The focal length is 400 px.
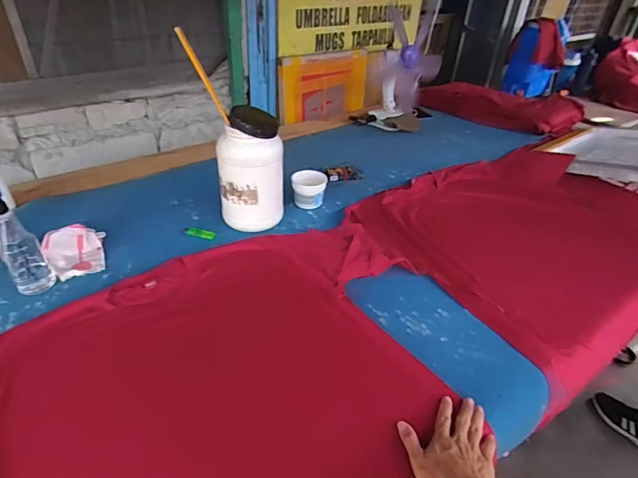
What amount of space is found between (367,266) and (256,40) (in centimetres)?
108.5

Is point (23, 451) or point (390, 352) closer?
point (23, 451)

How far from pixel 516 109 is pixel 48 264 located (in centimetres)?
163.5

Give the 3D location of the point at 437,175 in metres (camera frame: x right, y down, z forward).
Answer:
(0.355, -0.191, 1.236)

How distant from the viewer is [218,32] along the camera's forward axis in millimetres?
1396

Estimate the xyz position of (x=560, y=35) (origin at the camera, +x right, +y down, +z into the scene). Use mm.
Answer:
(1294, -1097, 2234)

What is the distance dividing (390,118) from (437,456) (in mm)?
1293

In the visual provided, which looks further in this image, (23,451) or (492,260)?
(492,260)

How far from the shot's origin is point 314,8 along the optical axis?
1535 mm

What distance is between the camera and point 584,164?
118.8cm

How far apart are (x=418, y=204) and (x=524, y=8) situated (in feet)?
6.474

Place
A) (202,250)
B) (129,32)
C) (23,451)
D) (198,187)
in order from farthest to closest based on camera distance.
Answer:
(129,32) → (198,187) → (202,250) → (23,451)

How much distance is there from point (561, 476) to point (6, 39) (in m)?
2.197

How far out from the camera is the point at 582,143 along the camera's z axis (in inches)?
57.53

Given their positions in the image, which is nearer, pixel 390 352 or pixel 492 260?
pixel 390 352

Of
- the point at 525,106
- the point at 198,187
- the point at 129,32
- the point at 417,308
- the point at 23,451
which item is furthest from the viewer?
the point at 525,106

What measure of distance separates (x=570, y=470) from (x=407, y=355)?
116.6cm

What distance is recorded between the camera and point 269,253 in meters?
0.882

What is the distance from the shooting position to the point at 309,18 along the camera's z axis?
154.2 cm

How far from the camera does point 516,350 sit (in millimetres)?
731

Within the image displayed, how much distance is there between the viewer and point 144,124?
1.397 metres

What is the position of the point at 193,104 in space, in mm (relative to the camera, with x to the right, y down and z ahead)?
(-461, -492, 1452)

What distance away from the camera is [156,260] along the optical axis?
0.882 m
